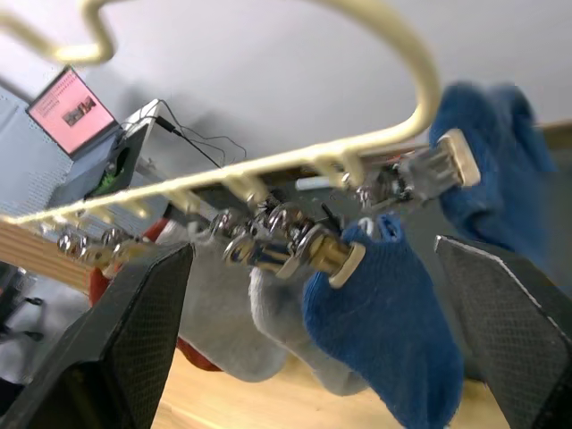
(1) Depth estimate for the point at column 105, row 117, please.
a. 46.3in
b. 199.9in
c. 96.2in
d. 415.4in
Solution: a.
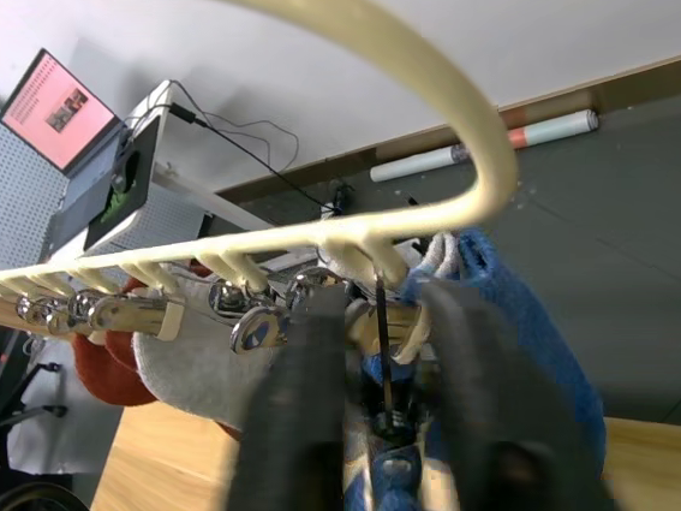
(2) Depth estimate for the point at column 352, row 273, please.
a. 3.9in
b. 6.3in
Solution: a.
